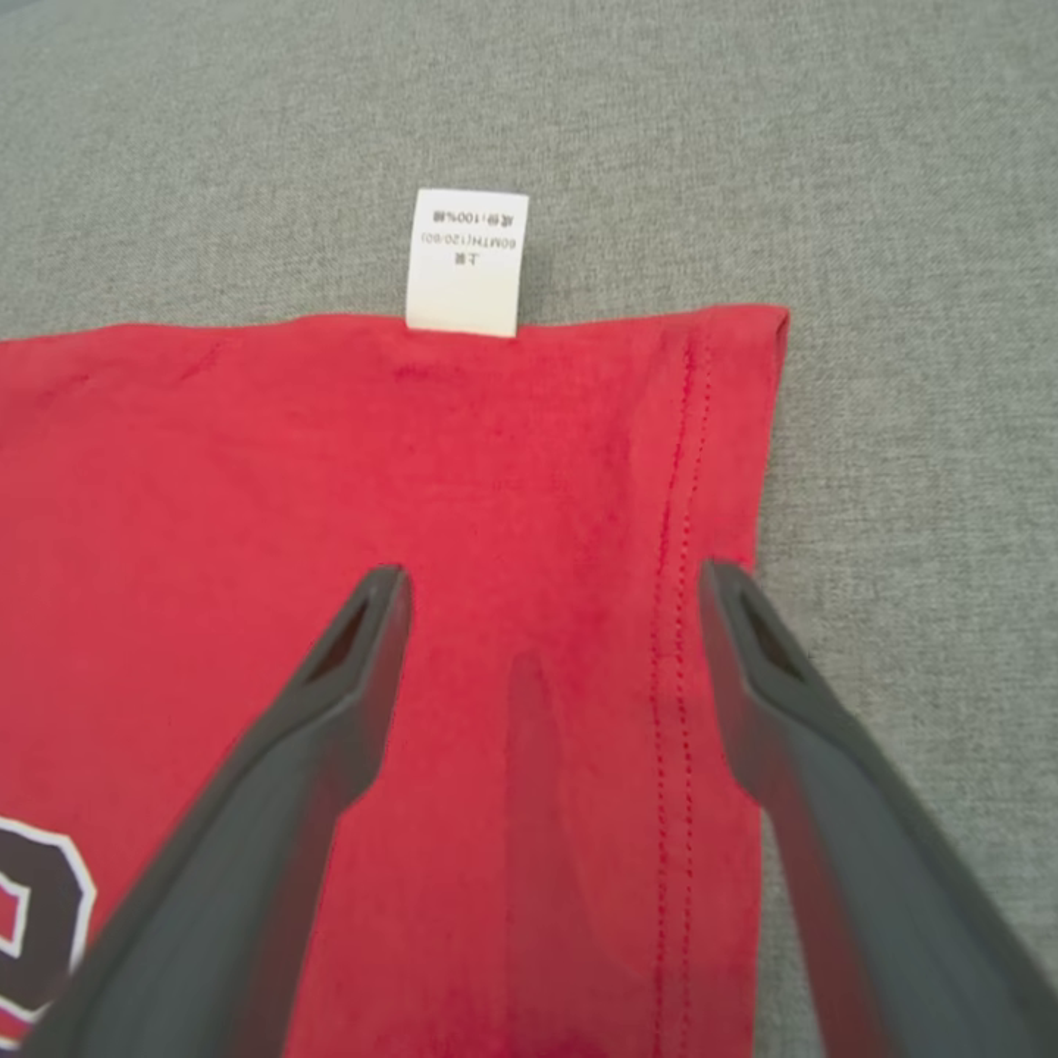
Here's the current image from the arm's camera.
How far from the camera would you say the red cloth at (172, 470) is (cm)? Close to 18.6 centimeters.
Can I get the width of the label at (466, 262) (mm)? The label at (466, 262): about 25 millimeters.
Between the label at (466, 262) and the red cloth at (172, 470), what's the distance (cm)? The distance is about 9.3 centimeters.
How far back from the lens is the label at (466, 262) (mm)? It's 164 millimeters away.
